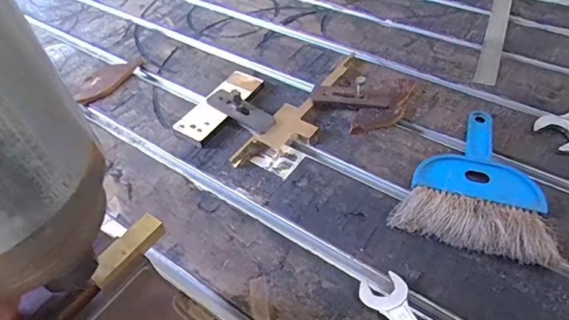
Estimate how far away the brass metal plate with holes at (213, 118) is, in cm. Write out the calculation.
Edges: (184, 138), (249, 75)
True span ≈ 11.8 cm
Apparent span = sqrt((249 - 184)^2 + (138 - 75)^2) = 91 px
Focal length ≈ 400 px
Distance from the camera = focal length * true span / apparent span = 400 * 11.8 / 91 = 51.9 cm
